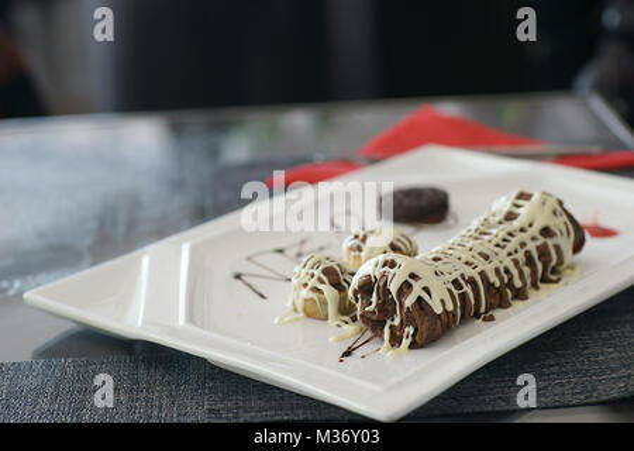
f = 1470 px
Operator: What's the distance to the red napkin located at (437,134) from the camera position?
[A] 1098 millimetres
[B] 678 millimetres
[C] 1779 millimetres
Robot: [A] 1098 millimetres
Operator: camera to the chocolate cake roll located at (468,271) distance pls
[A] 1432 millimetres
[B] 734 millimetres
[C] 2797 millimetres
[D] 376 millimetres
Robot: [B] 734 millimetres
